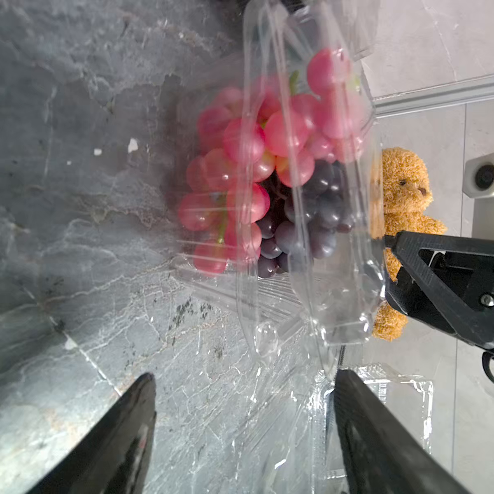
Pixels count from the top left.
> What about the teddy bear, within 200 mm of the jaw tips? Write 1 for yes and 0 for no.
0
